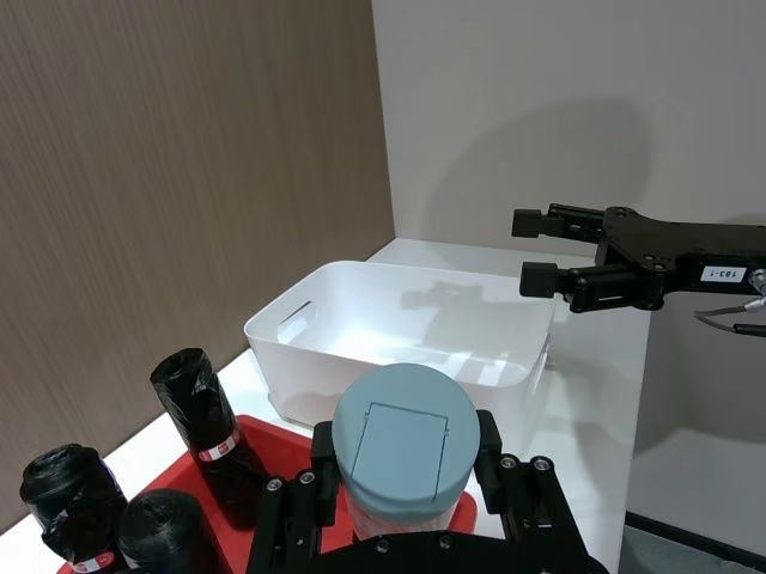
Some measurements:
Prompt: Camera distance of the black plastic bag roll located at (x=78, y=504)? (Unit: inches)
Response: 10.8

